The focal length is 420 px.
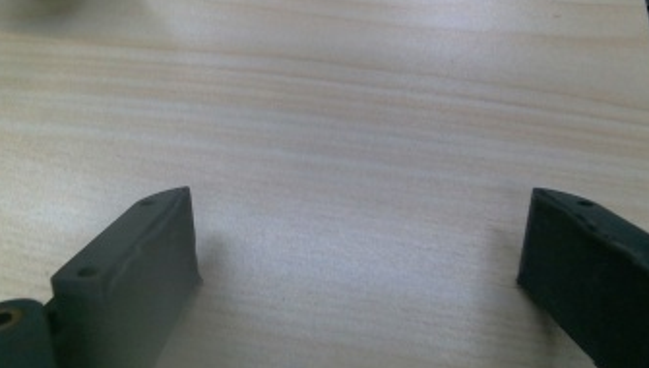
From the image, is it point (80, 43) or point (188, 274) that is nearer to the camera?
point (188, 274)

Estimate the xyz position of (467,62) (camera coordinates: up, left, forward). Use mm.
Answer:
(38, -45, 134)

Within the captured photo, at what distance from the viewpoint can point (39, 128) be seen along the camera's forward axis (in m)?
0.122

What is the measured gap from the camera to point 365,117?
125 mm

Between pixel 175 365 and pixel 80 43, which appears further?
pixel 80 43

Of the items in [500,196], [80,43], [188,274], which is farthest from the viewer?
[80,43]

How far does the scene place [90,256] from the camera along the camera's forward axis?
63 millimetres

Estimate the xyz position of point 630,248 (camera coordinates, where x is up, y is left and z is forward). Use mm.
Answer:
(-10, -48, 65)

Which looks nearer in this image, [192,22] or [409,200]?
[409,200]

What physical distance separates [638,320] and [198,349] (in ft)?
0.282

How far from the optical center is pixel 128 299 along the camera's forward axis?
64 mm

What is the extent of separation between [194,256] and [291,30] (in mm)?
81

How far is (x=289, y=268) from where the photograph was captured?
0.106m

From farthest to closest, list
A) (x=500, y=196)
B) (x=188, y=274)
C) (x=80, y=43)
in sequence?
(x=80, y=43) → (x=500, y=196) → (x=188, y=274)

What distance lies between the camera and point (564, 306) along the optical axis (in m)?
0.078

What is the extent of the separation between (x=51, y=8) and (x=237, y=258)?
0.112 meters

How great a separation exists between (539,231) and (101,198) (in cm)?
10.7

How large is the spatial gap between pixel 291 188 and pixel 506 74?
77 millimetres

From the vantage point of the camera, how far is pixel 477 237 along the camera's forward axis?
0.361ft

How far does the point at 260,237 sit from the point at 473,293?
0.181 feet

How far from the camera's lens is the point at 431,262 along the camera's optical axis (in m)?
0.107

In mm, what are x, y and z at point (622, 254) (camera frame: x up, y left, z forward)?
(-11, -46, 65)

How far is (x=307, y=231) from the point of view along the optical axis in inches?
4.33
